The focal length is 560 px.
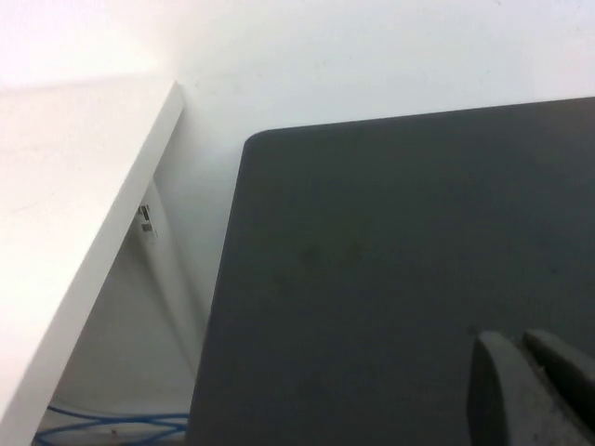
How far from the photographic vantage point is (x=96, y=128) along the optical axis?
2.045ft

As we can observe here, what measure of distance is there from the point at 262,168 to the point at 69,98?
267 millimetres

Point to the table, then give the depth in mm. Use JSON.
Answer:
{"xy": [372, 231], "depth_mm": 506}

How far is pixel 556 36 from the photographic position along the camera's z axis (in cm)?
61.2

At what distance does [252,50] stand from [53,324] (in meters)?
0.378

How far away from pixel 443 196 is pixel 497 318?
0.512ft

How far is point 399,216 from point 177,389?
608 mm

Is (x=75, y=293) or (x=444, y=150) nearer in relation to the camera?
(x=75, y=293)

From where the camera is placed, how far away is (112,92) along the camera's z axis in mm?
690

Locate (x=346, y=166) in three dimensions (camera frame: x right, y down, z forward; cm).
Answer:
(4.9, -6.5, 59.6)

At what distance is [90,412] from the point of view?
1.016 m

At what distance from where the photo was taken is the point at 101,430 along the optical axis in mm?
1045

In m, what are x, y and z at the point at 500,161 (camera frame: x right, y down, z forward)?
(0.201, -0.067, 0.570)

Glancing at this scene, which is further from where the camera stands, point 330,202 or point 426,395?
point 330,202

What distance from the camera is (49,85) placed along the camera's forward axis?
2.297 ft

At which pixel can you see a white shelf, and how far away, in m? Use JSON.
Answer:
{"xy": [65, 252], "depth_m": 0.459}

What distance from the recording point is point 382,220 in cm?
51.6

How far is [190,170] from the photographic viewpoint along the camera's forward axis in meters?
0.741
